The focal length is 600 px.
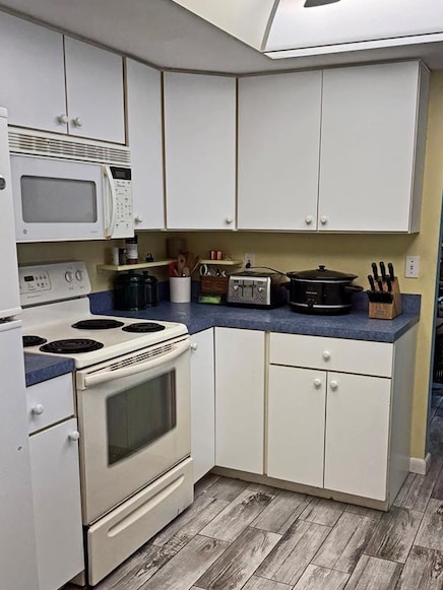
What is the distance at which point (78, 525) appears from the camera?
2.20 meters

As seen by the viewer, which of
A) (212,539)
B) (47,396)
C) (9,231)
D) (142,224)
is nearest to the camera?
(9,231)

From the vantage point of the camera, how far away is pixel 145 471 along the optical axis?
8.31 ft

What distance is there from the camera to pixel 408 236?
3.20 meters

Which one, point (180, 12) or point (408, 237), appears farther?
point (408, 237)

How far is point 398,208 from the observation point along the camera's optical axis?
2.93 meters

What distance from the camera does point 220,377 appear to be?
312 cm

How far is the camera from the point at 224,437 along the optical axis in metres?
3.18

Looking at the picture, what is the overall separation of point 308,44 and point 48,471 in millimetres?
2176

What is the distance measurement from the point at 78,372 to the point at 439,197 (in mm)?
2068

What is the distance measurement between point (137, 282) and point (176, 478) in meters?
1.04

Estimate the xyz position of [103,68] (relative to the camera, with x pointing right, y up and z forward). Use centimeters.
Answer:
(-52, 100, 276)

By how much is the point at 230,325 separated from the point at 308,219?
69 centimetres

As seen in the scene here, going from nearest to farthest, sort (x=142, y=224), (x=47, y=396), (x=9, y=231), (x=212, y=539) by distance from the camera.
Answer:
(x=9, y=231) → (x=47, y=396) → (x=212, y=539) → (x=142, y=224)

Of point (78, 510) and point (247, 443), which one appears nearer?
point (78, 510)

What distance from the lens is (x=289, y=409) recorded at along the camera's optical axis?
2.99m

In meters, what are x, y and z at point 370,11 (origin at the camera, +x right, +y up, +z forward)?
(0.66, 1.25, 2.72)

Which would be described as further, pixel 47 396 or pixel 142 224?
pixel 142 224

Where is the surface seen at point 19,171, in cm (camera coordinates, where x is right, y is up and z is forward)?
(-75, 46, 231)

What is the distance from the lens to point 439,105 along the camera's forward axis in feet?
10.1

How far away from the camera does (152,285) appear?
130 inches

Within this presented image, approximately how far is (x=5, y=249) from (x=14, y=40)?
3.45 feet

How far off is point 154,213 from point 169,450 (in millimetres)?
1239
